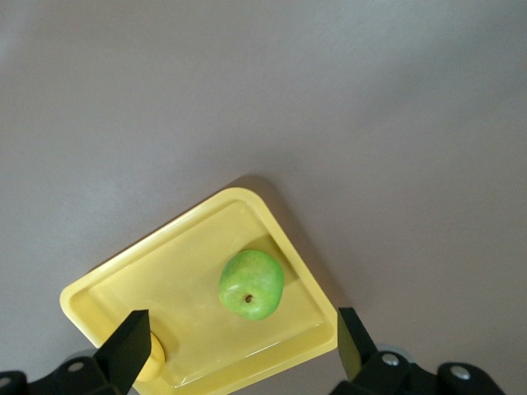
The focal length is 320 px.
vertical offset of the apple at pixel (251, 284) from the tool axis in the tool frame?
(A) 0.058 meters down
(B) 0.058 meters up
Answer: A
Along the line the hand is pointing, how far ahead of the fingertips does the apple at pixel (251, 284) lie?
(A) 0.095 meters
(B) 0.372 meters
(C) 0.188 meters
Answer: C
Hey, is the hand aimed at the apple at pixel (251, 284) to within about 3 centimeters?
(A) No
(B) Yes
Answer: A
